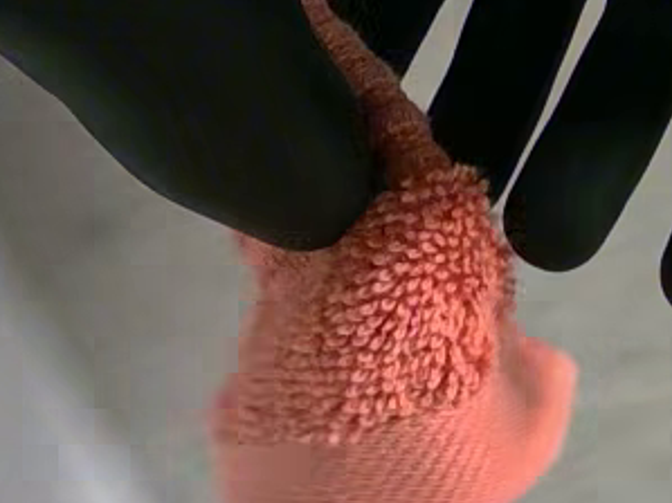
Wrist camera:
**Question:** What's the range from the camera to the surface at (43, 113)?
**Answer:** The camera is 62.8 centimeters from the surface at (43, 113).

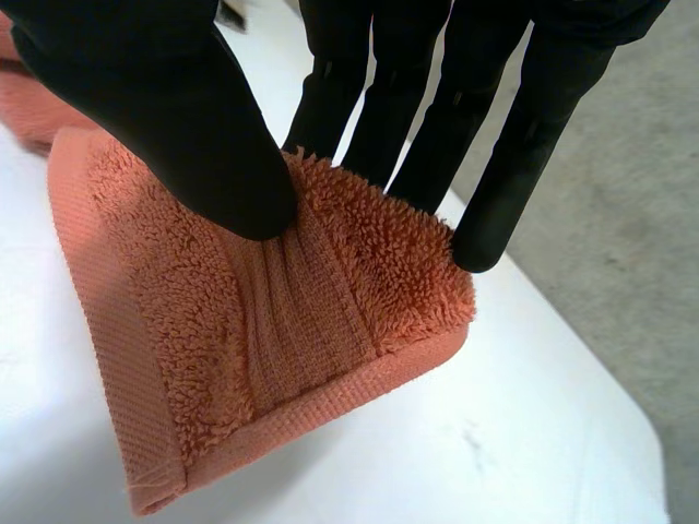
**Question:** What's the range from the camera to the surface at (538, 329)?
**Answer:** The camera is 58.2 centimeters from the surface at (538, 329).

